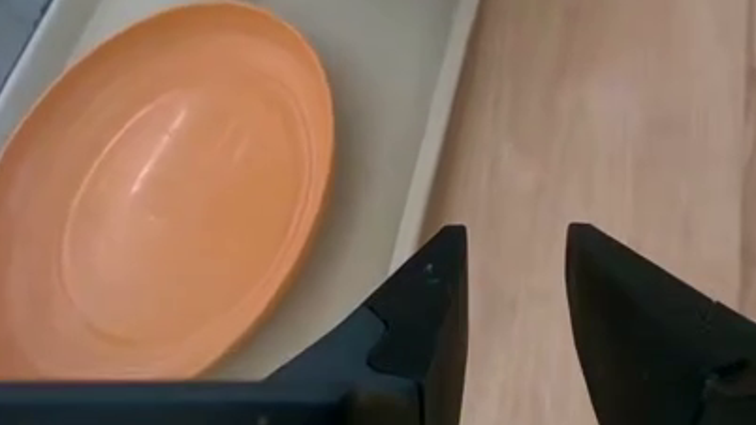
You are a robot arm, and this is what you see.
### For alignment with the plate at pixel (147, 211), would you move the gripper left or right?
With the gripper as reference, the plate at pixel (147, 211) sits to the left.

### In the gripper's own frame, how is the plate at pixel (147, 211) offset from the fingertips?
The fingertips will meet the plate at pixel (147, 211) after a gripper-frame move of 20.5 centimetres to the left, 10.8 centimetres down and 24.4 centimetres forward.

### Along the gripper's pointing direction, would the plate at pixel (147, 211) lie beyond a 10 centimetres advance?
Yes

